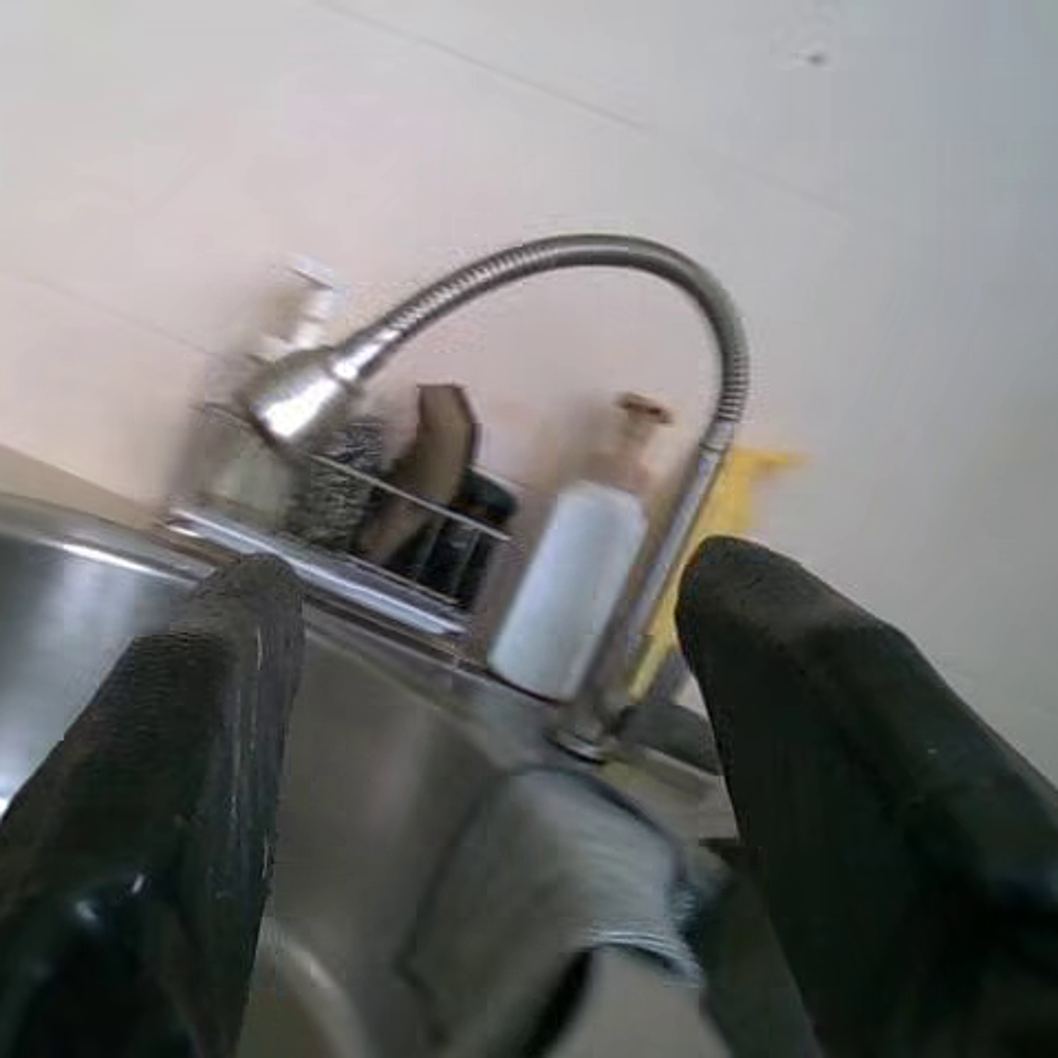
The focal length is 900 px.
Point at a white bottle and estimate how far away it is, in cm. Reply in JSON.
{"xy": [576, 578], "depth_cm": 54.1}
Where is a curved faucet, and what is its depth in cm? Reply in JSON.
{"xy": [307, 391], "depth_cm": 35.5}
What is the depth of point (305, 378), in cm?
35.6
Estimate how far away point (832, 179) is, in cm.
55.6
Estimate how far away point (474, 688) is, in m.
0.52
